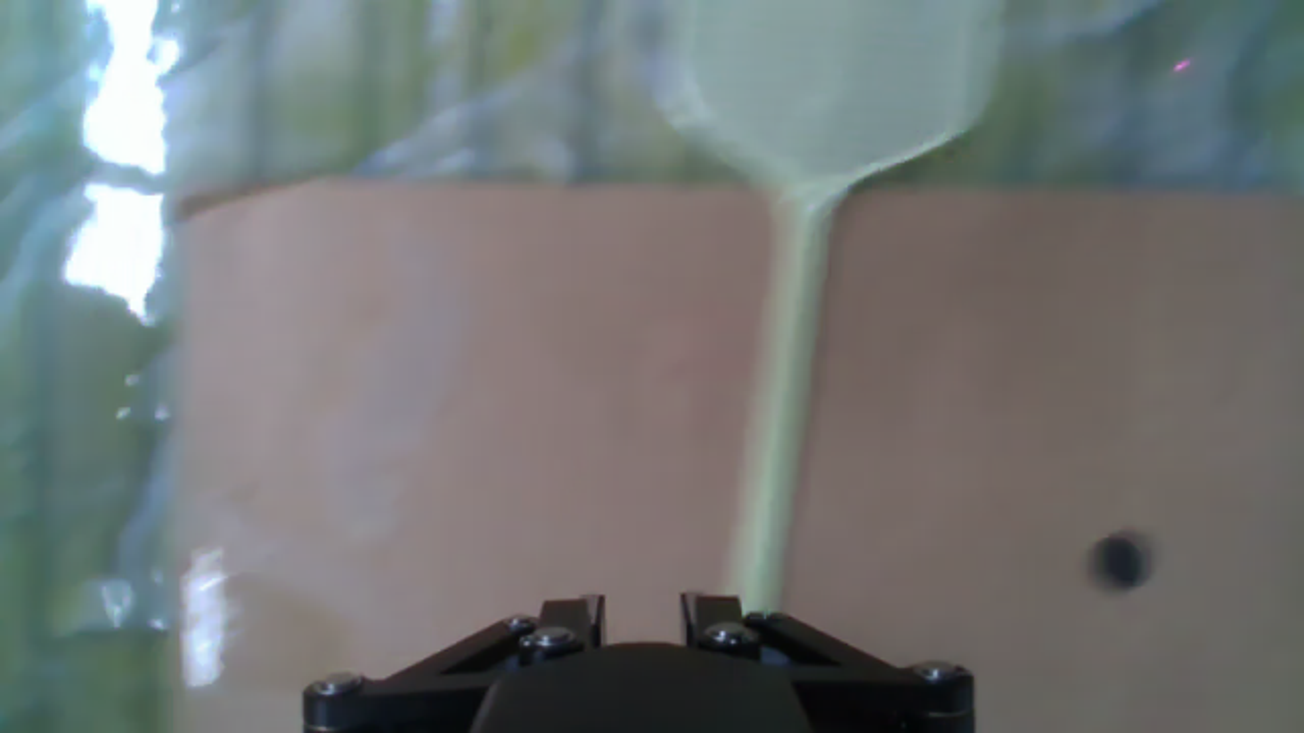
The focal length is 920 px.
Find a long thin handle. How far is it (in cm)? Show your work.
Pixel: (803, 212)
Endpoints: (755, 395), (808, 403)
Apparent size = sqrt((808 - 755)^2 + (403 - 395)^2) = 54 px
Physical size: about 1.7 cm
Depth = focal length * physical size / apparent size = 920 * 1.7 / 54 = 29.0 cm
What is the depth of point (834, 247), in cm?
29.9
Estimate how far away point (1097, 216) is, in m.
0.298
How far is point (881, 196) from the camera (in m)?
0.298
